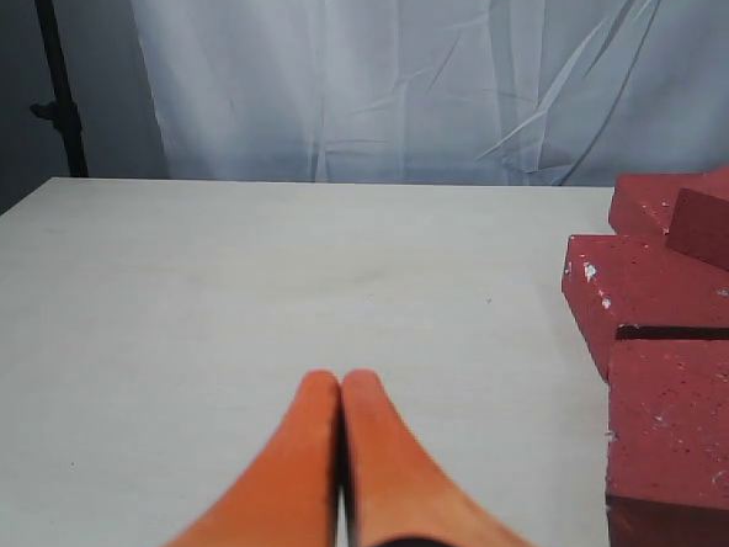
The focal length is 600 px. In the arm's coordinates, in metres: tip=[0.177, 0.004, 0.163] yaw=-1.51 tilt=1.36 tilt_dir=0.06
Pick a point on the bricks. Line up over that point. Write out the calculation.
Bricks: at (643, 297)
Going straight down, the gripper lands: below the image
Offset right in the image: about 0.199 m
Offset up in the image: about 0.234 m
Image right, in the arm's axes = (cos(yaw), sin(yaw)) = (cos(-1.51), sin(-1.51)) = (0.061, -0.998)
Image up, in the arm's axes = (-sin(yaw), cos(yaw)) = (0.998, 0.061)
Move = offset right * image right + offset up * image up = 0.199 * (0.061, -0.998) + 0.234 * (0.998, 0.061) = (0.246, -0.184) m
Target = tip + move = (0.177, 0.004) + (0.246, -0.184) = (0.423, -0.180) m
Length of the move = sqrt(0.246^2 + (-0.184)^2) = 0.307 m
Already lined up (within 0.02 m)? 0.307 >= 0.02, so no
